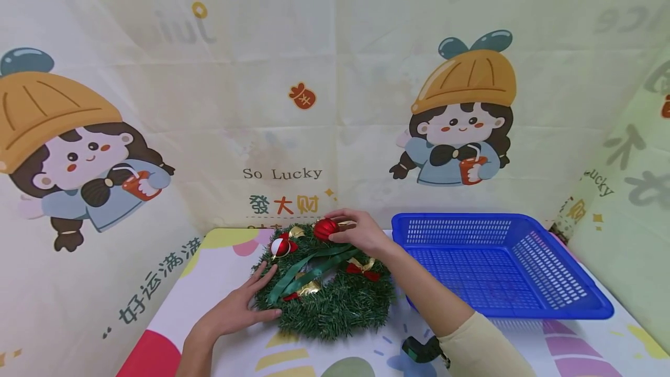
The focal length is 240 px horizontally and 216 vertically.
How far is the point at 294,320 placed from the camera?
45.4 cm

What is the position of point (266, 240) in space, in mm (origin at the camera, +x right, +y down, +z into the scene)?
(-200, 167, 697)

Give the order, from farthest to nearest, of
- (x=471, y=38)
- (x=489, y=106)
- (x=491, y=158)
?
1. (x=491, y=158)
2. (x=489, y=106)
3. (x=471, y=38)

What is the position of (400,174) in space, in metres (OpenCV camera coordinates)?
(0.170, -0.039, 0.636)

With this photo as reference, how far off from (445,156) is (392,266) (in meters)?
0.353

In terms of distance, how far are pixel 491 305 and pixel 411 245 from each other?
0.213 metres

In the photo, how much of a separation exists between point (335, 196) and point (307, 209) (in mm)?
98

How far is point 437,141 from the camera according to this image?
1.911 ft

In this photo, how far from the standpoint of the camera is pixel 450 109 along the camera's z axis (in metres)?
0.538

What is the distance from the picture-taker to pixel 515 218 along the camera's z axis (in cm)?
60.0

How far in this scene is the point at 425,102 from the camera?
20.91 inches

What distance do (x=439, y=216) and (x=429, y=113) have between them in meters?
0.280

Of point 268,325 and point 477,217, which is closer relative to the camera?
point 268,325

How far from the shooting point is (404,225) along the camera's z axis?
609 millimetres

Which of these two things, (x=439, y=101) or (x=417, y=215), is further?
(x=417, y=215)

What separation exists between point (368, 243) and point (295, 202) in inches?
12.60

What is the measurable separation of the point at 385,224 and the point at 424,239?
112 mm

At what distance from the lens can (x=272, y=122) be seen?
57.6 cm

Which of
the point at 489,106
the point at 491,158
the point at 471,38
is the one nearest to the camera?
the point at 471,38

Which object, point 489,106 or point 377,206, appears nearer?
point 489,106

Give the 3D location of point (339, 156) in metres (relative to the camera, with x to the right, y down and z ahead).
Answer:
(0.008, -0.089, 0.608)

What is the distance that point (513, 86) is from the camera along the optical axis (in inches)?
19.96

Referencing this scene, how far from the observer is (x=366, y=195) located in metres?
0.667
